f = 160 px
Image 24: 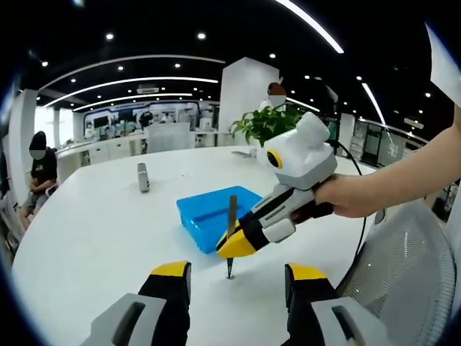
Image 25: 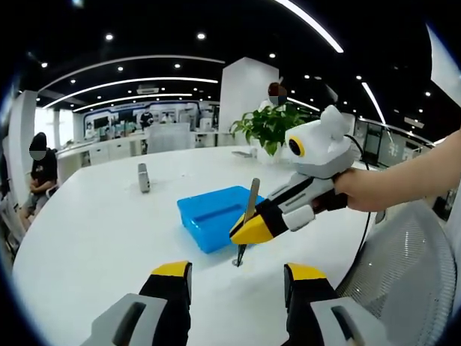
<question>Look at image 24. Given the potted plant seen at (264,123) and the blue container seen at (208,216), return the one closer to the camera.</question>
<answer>the blue container</answer>
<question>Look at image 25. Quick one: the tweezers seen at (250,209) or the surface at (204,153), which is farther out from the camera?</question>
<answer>the surface at (204,153)</answer>
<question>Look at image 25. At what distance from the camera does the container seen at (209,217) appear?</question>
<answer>33.8 cm</answer>
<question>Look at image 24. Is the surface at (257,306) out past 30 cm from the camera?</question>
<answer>no</answer>
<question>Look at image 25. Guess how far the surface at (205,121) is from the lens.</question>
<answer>359.5 cm</answer>
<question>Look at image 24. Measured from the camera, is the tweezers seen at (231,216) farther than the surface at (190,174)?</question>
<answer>no</answer>
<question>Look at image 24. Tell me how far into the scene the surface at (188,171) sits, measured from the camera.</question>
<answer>65.6 cm</answer>
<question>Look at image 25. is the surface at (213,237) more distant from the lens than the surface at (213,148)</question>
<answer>no</answer>
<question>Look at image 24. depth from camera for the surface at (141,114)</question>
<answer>435.8 cm</answer>
